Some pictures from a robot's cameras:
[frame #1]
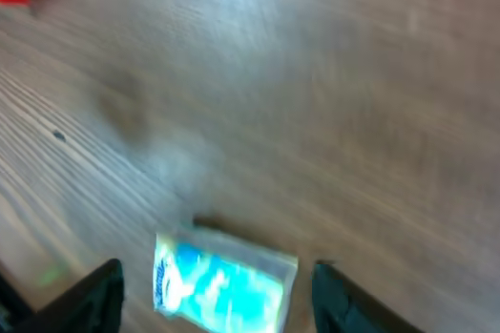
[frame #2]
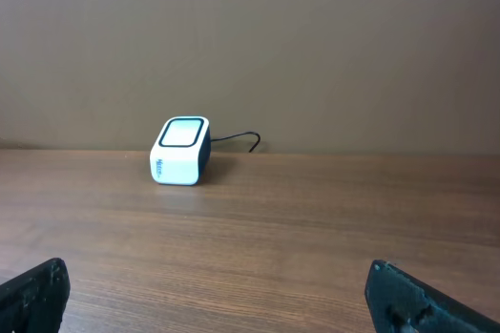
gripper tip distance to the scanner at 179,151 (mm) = 440
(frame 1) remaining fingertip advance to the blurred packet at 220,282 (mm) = 38
